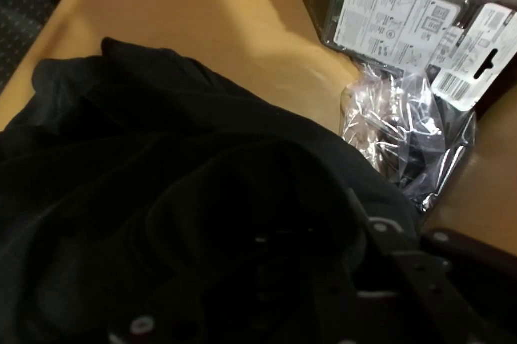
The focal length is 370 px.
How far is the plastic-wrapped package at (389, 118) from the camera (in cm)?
38.4
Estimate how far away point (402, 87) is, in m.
0.380
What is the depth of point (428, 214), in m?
0.359
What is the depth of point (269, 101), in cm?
40.2
